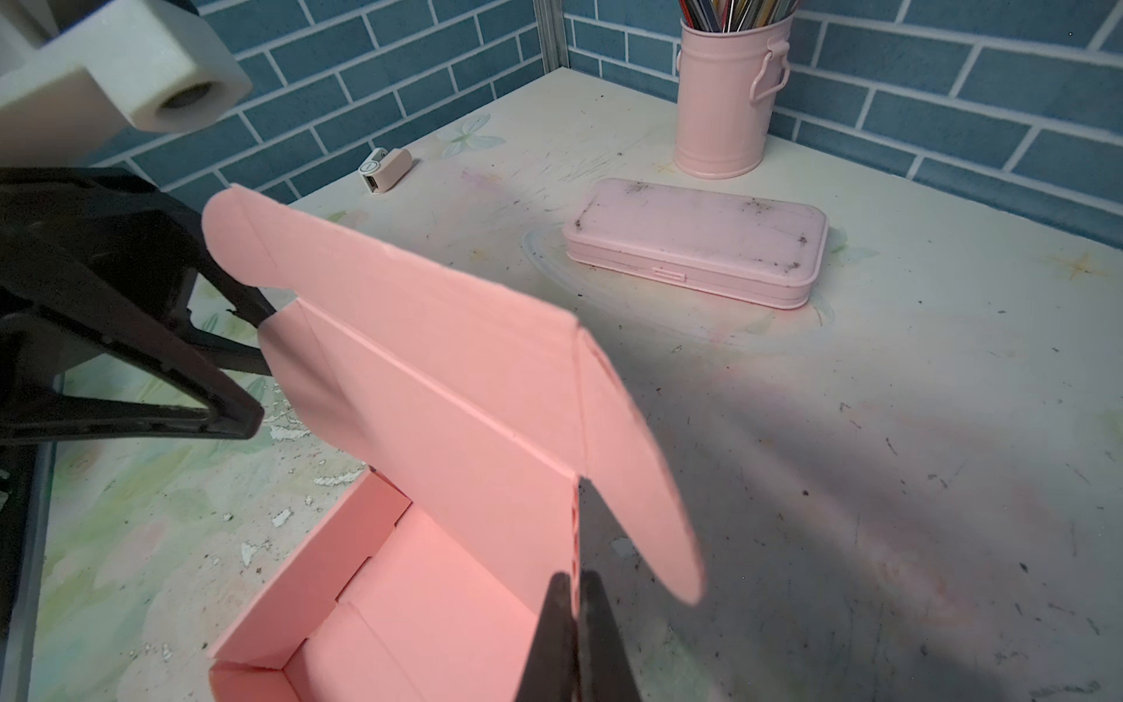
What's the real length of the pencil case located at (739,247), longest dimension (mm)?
196
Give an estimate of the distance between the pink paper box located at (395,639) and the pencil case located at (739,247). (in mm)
327
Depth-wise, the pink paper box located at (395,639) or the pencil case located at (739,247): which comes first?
pink paper box
